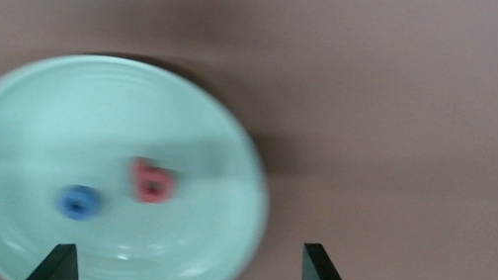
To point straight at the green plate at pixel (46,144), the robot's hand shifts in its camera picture up.
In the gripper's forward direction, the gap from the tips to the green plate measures 3.4 in.
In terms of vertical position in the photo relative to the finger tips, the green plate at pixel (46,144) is further up.
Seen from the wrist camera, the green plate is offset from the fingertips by 3.9 in to the left.
